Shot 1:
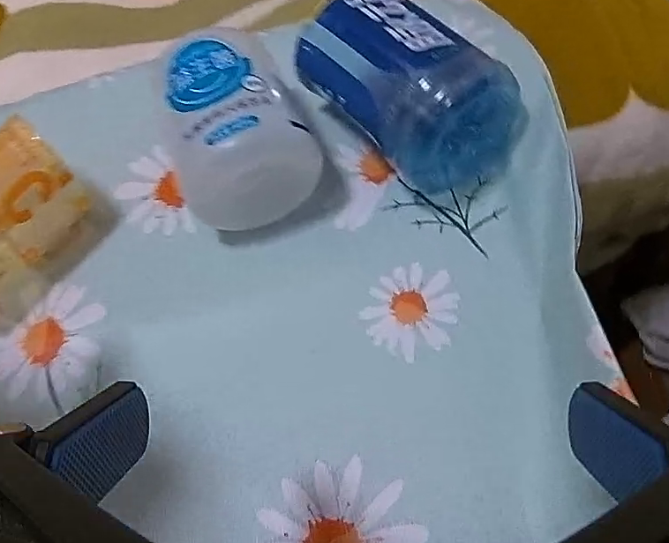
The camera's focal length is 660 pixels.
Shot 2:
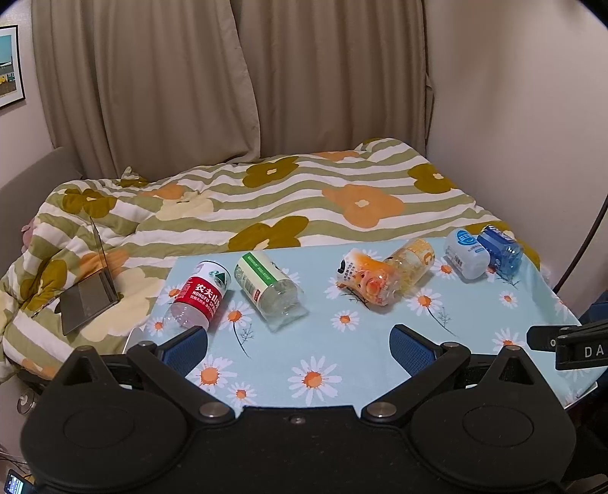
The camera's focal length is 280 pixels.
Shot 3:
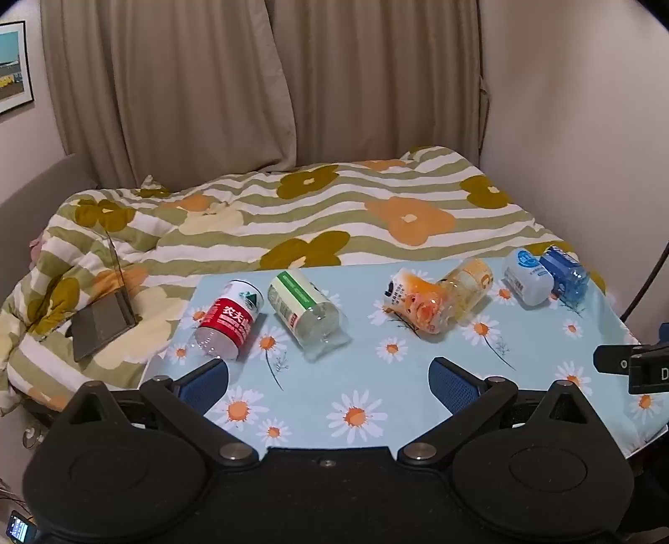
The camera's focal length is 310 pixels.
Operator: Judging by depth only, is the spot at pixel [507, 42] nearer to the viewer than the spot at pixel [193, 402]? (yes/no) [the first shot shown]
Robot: No.
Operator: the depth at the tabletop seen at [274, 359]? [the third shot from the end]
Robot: 10.4 in.
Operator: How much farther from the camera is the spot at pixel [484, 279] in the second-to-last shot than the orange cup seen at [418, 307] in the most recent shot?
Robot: 2.2 in.
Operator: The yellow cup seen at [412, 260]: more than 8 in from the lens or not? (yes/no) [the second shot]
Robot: Yes.
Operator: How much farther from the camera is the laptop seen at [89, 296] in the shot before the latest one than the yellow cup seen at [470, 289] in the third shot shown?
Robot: 13.2 in.
